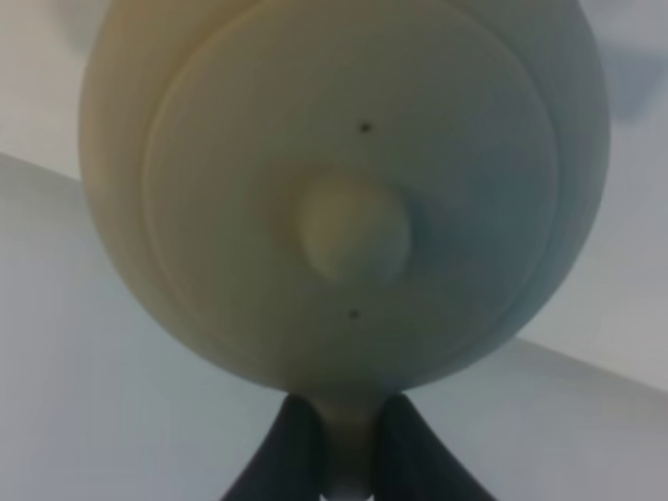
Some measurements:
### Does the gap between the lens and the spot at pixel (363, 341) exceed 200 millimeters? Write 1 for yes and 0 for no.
0

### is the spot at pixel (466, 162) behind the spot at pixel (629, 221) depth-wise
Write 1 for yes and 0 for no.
0

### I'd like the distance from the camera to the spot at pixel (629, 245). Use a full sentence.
Along the camera's viewing axis, the spot at pixel (629, 245) is 299 millimeters out.

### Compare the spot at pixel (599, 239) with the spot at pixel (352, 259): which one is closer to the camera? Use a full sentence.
Comparing how far the spot at pixel (599, 239) and the spot at pixel (352, 259) are from the camera, the nearer is the spot at pixel (352, 259).

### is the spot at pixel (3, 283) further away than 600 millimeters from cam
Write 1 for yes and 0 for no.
0

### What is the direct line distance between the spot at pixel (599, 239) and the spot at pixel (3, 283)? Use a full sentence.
The distance separating the spot at pixel (599, 239) and the spot at pixel (3, 283) is roughly 299 millimeters.

